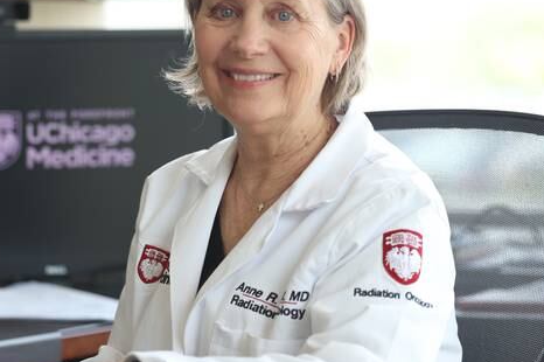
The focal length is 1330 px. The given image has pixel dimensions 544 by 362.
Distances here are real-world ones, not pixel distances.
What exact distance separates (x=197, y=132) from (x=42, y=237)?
0.37 meters

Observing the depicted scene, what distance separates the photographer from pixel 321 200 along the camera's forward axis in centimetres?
162

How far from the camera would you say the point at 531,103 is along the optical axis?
10.9ft

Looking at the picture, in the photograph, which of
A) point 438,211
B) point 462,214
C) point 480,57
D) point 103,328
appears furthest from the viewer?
point 480,57

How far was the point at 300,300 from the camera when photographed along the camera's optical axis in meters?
1.55

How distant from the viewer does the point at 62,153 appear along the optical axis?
8.56 feet

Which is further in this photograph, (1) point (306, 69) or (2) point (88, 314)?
(2) point (88, 314)

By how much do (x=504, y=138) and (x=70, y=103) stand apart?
1047mm

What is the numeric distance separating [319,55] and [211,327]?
370 millimetres

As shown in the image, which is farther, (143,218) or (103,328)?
(103,328)

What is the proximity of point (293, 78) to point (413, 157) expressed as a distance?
327 millimetres

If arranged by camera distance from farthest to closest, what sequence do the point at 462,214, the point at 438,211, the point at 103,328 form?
the point at 103,328 → the point at 462,214 → the point at 438,211

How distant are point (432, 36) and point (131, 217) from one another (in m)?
1.12

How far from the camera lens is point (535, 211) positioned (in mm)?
1835

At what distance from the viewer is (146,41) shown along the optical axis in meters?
2.63

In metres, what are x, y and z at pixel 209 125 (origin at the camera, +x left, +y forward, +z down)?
(0.12, 2.63, -0.11)

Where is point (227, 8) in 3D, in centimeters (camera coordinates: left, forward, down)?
(6, 171, -22)

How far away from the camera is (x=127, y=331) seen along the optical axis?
5.81 feet

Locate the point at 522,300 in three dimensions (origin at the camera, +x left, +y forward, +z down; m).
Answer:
(-0.34, 1.80, 0.16)

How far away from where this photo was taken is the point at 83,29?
8.56 feet

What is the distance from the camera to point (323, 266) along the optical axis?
1.54 meters

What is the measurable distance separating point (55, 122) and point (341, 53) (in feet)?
3.27

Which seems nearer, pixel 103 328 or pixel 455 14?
pixel 103 328
